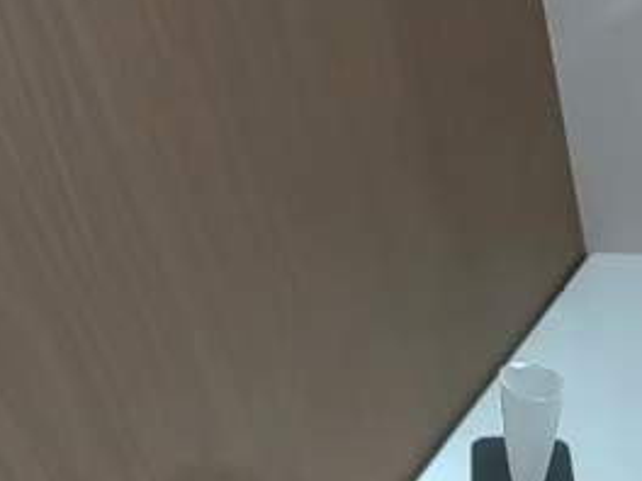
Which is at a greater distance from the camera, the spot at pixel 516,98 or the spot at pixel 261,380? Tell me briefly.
The more distant is the spot at pixel 516,98.
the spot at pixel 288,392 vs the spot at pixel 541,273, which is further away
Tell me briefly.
The spot at pixel 541,273, it's more distant.
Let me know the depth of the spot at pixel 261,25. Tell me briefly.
Estimated at 51.8 cm.
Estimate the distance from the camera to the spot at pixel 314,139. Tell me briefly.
55.9 cm or so.
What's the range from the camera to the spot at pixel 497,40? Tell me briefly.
Around 72.8 cm.
